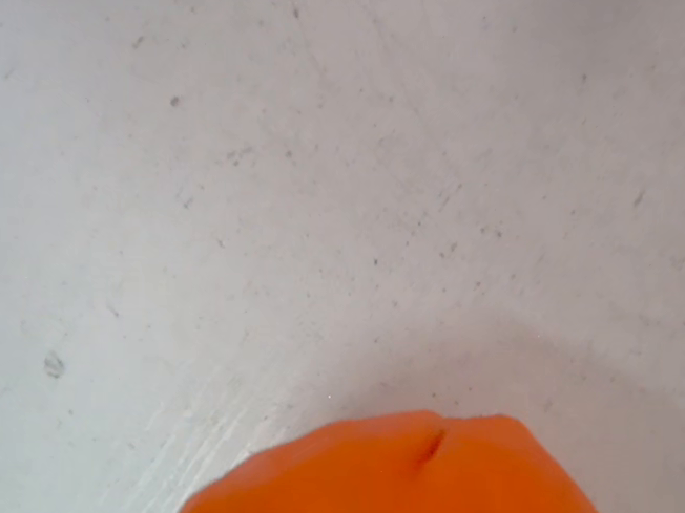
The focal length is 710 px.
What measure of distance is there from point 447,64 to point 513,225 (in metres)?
0.03

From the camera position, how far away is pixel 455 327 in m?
0.14

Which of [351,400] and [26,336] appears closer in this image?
[351,400]

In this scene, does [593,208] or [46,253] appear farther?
[46,253]

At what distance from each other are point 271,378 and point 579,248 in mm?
67

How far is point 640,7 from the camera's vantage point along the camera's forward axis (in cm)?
13.9

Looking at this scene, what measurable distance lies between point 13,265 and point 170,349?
0.04 metres

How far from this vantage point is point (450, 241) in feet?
0.47

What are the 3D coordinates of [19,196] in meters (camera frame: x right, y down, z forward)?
(-0.075, -0.012, 0.173)

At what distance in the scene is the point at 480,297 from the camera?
13.9 centimetres

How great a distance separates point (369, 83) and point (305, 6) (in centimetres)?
2.2

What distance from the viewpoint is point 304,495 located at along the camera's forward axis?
81 mm

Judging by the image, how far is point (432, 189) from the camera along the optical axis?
0.14 meters

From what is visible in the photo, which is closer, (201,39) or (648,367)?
(648,367)

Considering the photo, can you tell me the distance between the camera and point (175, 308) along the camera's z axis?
157mm

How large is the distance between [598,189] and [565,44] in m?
0.03

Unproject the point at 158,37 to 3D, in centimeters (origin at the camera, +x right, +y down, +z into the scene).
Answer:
(-4.1, -4.5, 16.8)

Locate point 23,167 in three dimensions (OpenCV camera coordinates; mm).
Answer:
(-74, -19, 173)

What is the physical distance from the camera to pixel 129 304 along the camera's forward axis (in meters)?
0.16

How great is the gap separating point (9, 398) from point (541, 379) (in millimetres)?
119

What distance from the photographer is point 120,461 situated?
0.16m
